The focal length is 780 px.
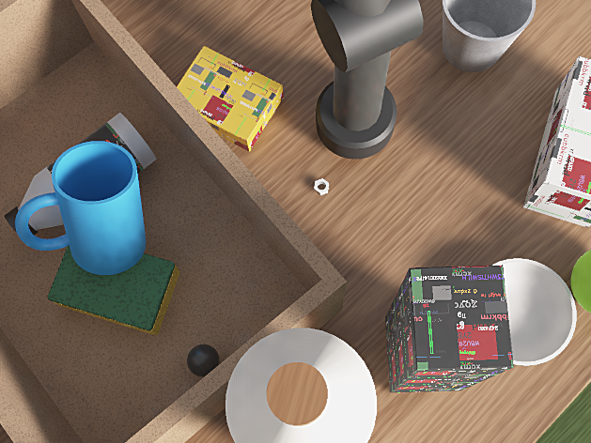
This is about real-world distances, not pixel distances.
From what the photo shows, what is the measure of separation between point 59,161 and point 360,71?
246mm

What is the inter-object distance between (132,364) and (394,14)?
37.6 centimetres

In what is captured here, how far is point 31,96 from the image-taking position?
2.518ft

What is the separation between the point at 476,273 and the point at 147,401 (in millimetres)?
326

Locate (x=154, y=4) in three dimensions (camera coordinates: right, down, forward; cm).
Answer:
(-14.5, -22.3, 79.7)

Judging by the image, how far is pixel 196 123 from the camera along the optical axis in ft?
2.055

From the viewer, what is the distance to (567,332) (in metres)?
0.666

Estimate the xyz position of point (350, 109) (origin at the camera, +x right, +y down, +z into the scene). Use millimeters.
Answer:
(48, -97, 670)

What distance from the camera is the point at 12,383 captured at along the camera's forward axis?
61.0cm

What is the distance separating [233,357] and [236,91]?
10.90 inches

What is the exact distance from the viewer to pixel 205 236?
0.721 m

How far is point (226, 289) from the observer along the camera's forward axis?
0.706 meters

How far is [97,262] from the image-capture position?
2.139ft

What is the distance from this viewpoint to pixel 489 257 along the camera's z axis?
710 millimetres

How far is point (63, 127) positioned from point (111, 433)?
29.5 cm

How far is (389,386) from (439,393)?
0.144 ft

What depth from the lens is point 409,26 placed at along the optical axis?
0.552 meters

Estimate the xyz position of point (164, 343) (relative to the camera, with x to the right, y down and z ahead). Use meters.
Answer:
(-0.116, 0.109, 0.694)
